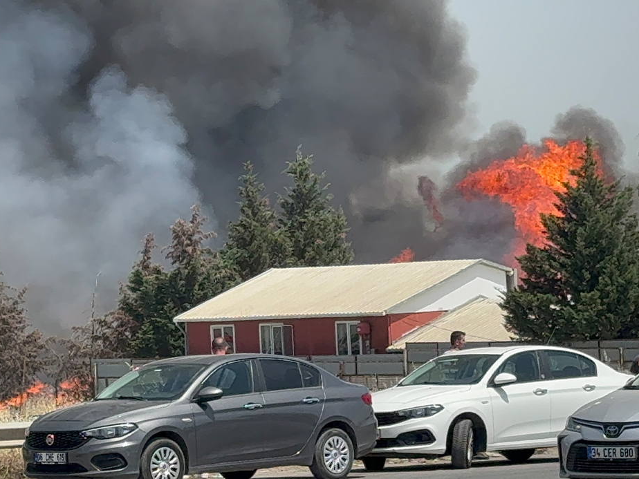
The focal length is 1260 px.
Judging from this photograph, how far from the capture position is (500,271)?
191 feet

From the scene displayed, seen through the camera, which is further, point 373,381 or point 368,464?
point 373,381

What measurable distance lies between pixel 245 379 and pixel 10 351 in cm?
4756

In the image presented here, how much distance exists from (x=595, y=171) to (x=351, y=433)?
3170 centimetres

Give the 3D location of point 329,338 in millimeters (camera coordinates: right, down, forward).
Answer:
(430, 4227, 53704)

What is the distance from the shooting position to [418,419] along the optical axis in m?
15.6

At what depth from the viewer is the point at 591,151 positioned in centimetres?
4472

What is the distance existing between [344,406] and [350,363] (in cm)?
1853

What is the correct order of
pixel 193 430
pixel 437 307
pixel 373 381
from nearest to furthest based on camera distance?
1. pixel 193 430
2. pixel 373 381
3. pixel 437 307

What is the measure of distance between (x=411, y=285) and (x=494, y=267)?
4815 mm

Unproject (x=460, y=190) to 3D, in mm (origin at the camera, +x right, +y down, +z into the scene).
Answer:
(8672, -3027, 77186)

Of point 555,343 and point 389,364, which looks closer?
point 389,364

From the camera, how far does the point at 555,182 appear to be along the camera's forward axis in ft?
232

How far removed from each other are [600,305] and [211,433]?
30117 millimetres

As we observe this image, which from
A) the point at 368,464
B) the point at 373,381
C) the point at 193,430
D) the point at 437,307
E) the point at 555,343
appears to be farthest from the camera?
the point at 437,307

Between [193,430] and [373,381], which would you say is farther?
[373,381]

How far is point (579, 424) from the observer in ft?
37.2

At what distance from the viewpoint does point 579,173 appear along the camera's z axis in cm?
4480

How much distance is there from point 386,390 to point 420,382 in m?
0.48

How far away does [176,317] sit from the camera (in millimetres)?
59013

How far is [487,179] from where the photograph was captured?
74826 millimetres

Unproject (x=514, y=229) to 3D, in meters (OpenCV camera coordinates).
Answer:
(11.19, -0.55, 71.66)

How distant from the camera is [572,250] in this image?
1728 inches
